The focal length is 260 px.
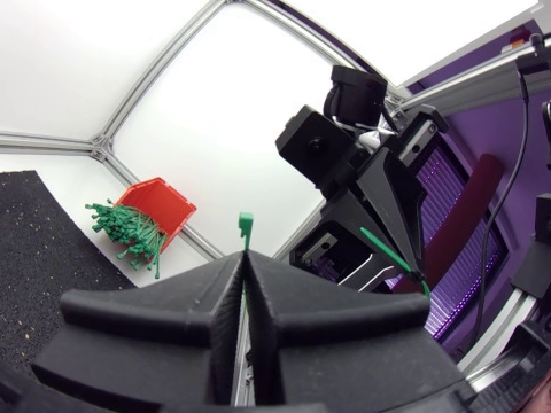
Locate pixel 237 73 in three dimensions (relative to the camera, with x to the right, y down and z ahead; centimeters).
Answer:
(-11.5, -42.1, 74.5)

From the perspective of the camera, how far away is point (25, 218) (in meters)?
0.289

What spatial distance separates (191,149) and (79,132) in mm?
376

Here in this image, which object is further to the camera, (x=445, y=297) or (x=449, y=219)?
(x=445, y=297)

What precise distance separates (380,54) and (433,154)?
237.5 cm

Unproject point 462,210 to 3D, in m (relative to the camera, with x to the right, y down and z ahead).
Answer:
(1.776, 0.075, 2.009)

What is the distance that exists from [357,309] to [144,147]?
88.0 cm

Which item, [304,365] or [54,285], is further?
[54,285]

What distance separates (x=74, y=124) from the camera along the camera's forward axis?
0.566 metres

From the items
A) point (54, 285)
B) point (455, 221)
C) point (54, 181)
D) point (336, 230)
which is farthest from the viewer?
point (455, 221)

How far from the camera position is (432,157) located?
8.138 feet

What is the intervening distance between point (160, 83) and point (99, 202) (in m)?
0.452

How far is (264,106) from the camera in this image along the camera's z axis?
0.766 meters

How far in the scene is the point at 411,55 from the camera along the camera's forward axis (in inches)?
20.36

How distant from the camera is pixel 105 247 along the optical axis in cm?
43.9

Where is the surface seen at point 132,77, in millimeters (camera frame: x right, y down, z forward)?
(-454, -416, 673)

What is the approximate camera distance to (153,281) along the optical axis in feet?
1.612

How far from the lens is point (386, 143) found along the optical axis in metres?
0.170

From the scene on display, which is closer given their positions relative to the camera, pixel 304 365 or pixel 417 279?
pixel 304 365

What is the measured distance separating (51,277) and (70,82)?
19.48 inches

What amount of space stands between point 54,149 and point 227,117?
537 millimetres

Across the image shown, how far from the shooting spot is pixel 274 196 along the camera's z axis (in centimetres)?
80.9

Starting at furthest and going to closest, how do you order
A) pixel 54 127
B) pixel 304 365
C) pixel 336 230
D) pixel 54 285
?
pixel 54 127 → pixel 54 285 → pixel 336 230 → pixel 304 365
